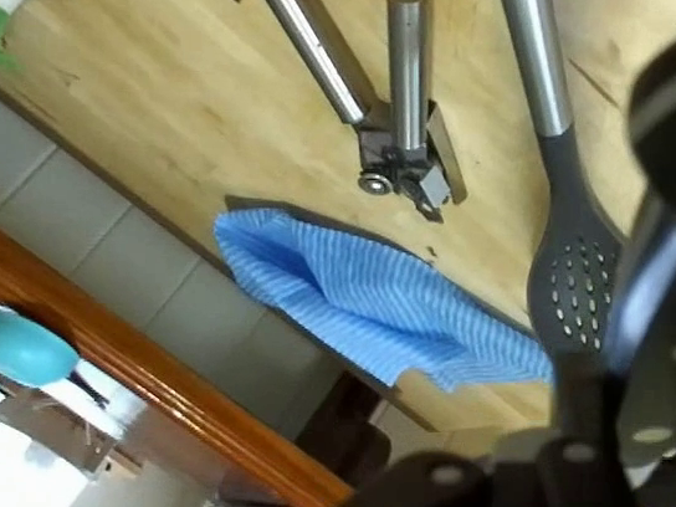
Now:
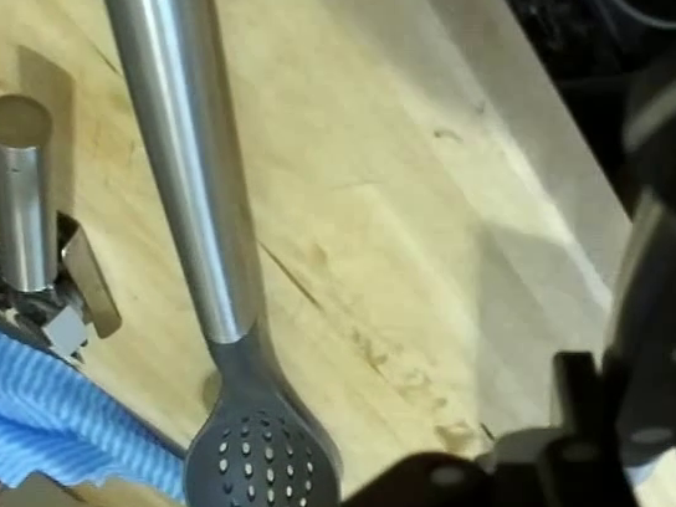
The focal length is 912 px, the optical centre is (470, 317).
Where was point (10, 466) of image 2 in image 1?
[389, 362]
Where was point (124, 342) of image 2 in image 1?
[469, 214]
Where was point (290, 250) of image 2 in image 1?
[591, 56]
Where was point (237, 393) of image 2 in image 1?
[562, 215]
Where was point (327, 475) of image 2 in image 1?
hidden
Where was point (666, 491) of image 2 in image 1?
out of view
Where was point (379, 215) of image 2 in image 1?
out of view
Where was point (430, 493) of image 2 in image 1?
on the gripper
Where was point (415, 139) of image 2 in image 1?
out of view
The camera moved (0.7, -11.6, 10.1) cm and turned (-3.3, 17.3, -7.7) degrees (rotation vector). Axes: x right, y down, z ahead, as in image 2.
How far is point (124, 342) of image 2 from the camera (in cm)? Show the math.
Match in image 1: (469, 214)
Lens distortion: small
Corrected for the turn = (469, 214) rotated by (3.3, -17.3, 7.7) degrees = (203, 136)
Parallax in y = 136 - 342 = -206 px
Pixels from centre = 136 - 317 = -181 px
Depth = (focal length × move down - pixels from centre × move ahead) / parallax = (912 × (-11.6) - (-181) × 10.1) / (-206) = (-10579.2 - (-1828.1)) / (-206) = -8751.1 / (-206) = 42.5 cm
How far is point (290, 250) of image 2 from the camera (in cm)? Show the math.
Match in image 1: (591, 56)
Lens distortion: small
Corrected for the turn = (591, 56) rotated by (3.3, -17.3, 7.7) degrees = (352, -2)
Parallax in y = -2 - 250 = -252 px
Pixels from centre = -2 - 317 = -319 px
Depth = (focal length × move down - pixels from centre × move ahead) / parallax = (912 × (-11.6) - (-319) × 10.1) / (-252) = (-10579.2 - (-3221.9)) / (-252) = -7357.3 / (-252) = 29.2 cm
